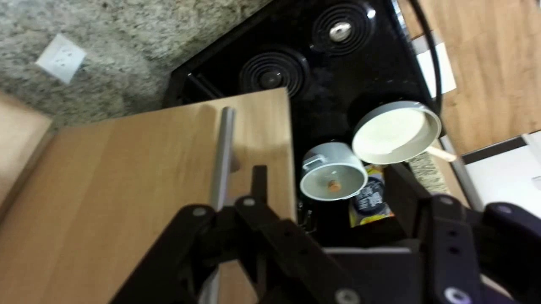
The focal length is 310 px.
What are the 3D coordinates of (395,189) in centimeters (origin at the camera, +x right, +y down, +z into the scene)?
(6.1, 1.8, 15.4)

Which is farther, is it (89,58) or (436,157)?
(436,157)

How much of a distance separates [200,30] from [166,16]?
95mm

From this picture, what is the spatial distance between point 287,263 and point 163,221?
0.163 m

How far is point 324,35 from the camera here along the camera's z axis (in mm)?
846

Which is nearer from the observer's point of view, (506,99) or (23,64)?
(23,64)

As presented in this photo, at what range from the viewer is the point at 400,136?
1137 millimetres

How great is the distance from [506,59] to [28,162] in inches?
97.60

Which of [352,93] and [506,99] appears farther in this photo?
[506,99]

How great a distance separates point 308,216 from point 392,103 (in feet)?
1.815

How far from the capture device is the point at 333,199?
1229 millimetres

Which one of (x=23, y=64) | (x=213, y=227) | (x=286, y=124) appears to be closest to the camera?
(x=213, y=227)

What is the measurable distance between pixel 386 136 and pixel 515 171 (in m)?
2.014

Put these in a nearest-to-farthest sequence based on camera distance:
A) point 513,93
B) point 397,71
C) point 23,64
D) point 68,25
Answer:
1. point 23,64
2. point 68,25
3. point 397,71
4. point 513,93

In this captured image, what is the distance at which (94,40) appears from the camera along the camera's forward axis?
806mm

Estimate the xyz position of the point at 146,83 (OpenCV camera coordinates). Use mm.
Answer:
(-368, -201, 904)

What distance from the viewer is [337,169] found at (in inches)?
46.74

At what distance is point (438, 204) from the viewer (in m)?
0.121

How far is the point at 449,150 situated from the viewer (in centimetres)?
212.5

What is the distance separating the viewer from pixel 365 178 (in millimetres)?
1160

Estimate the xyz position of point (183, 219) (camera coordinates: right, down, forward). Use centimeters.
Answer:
(-3.1, 2.4, 10.9)

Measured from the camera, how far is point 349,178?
1.199 meters

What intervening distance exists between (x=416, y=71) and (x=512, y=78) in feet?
5.415
